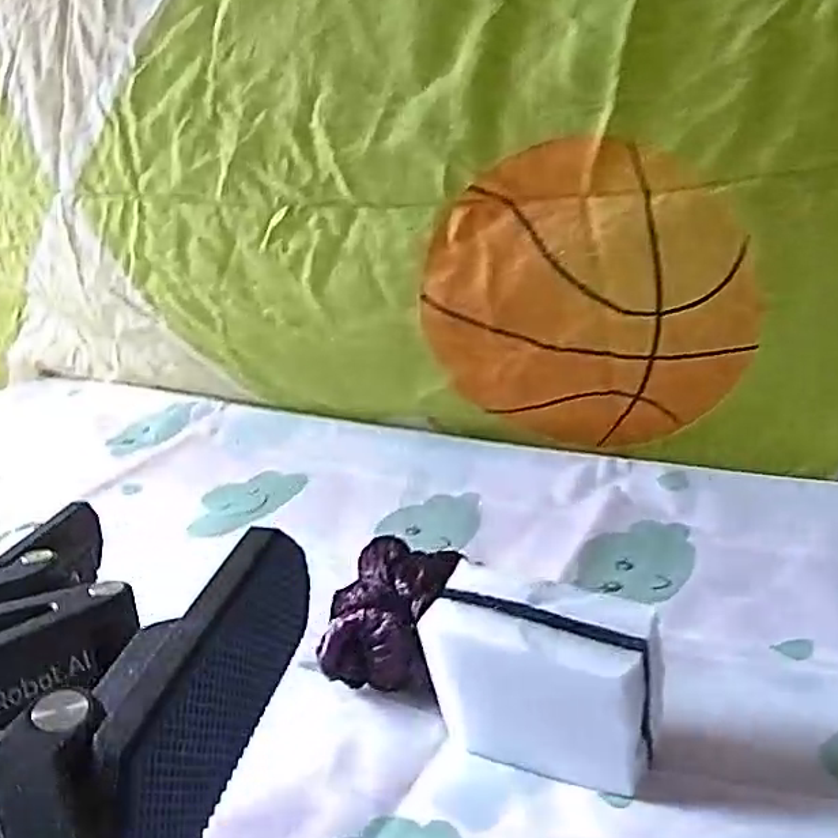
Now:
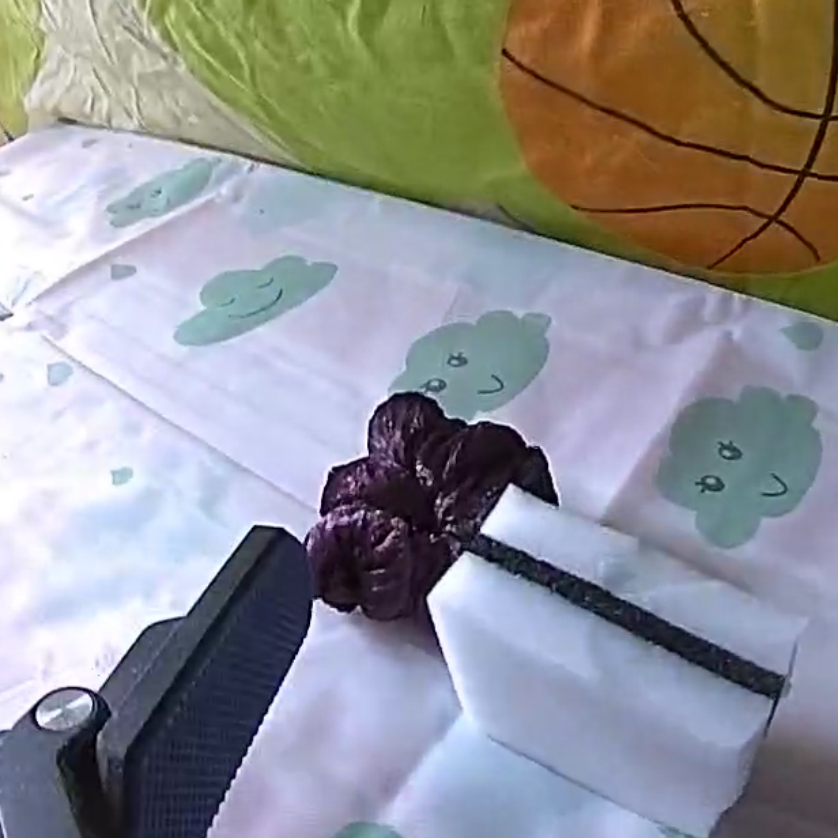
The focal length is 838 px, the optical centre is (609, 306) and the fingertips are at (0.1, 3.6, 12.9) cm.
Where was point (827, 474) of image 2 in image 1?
[701, 570]
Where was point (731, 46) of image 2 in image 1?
[584, 272]
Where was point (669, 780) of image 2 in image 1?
[602, 759]
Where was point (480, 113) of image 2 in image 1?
[409, 346]
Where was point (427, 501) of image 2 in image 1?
[406, 604]
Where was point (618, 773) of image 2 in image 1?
[564, 760]
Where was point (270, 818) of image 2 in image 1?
[315, 820]
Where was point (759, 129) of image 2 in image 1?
[614, 330]
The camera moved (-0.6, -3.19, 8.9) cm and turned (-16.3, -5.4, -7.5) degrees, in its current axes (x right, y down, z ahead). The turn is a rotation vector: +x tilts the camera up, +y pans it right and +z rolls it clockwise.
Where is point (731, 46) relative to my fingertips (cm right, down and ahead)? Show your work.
Match in image 1: (584, 272)
Lens distortion: too large to triangulate
Depth ≈ 23.2 cm
Right of the camera ≈ 3.5 cm
Down from the camera ≈ -7.5 cm
From the fingertips = (right, down, depth) - fingertips = (3.5, -7.5, 23.2) - (0.1, 3.6, 12.9) = (3.4, -11.1, 10.3) cm
Between the fingers? no
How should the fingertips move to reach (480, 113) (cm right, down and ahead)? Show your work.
Match in image 1: (409, 346)
Lens distortion: too large to triangulate
Depth ≈ 28.8 cm
Right of the camera ≈ -4.5 cm
Down from the camera ≈ -6.8 cm
From the fingertips = (right, down, depth) - fingertips = (-4.5, -6.8, 28.8) - (0.1, 3.6, 12.9) = (-4.6, -10.4, 15.9) cm
Between the fingers? no
